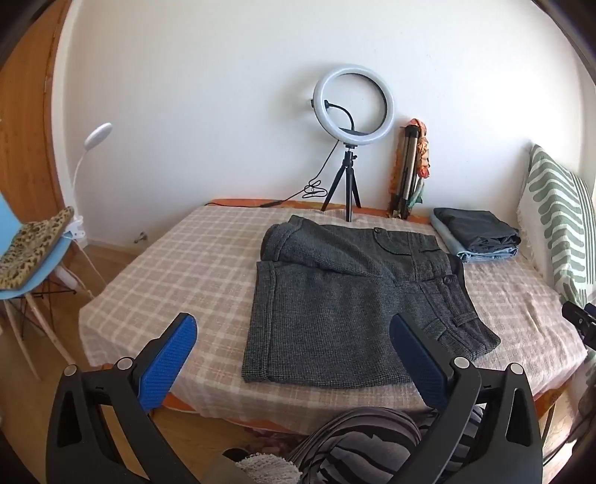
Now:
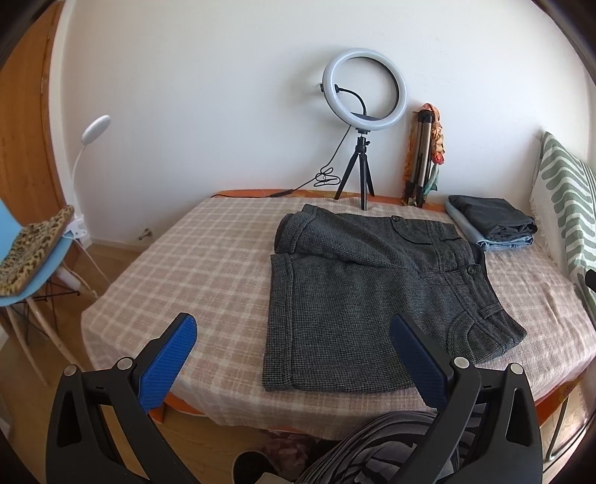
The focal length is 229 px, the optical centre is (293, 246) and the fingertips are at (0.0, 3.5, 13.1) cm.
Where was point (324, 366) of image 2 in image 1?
[298, 362]
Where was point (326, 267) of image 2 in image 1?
[306, 274]
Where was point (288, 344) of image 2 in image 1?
[266, 342]
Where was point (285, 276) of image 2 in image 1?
[268, 282]
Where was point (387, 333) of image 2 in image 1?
[358, 335]
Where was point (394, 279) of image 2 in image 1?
[369, 286]
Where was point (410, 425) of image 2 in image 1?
[372, 418]
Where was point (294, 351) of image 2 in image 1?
[272, 348]
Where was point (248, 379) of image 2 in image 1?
[230, 372]
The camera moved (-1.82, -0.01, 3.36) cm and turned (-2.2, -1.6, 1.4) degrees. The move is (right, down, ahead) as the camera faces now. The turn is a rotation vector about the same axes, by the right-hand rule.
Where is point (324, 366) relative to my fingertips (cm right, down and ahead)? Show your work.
Same point in image 1: (298, 362)
Lens distortion: too large to triangulate
Estimated depth ≈ 22.3 cm
Right of the camera ≈ 3.4 cm
Down from the camera ≈ 13.0 cm
Offset = (right, down, depth) - fingertips = (3.4, 13.0, 22.3) - (0.0, 3.5, 13.1) = (3.4, 9.5, 9.2) cm
Would the fingertips close on that exact spot? no
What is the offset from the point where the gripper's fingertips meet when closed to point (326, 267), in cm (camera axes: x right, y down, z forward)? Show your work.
Same point in image 1: (306, 274)
Lens distortion: small
With the camera's turn undone = (306, 274) rotated by (2.2, 1.6, -1.4) degrees = (313, 265)
Shift in x = 313 - 326 = -13 px
Pixels from centre = 313 - 293 = 20 px
Depth = (focal length × move right - pixels from centre × move ahead) / shift = (229 × (-1.82) - 20 × 3.36) / (-13) = (-416.78 - 67.2) / (-13) = -483.98 / (-13) = 37.2 cm
Right of the camera = (x - centre x) × depth / focal length = (326 - 293) × 37.2 / 229 = 5.4 cm
Down from the camera = (y - centre y) × depth / focal length = (267 - 246) × 37.2 / 229 = 3.4 cm
Offset = (right, down, depth) - fingertips = (5.4, 3.4, 37.2) - (0.0, 3.5, 13.1) = (5.4, -0.1, 24.1) cm
Would the fingertips close on that exact spot? no
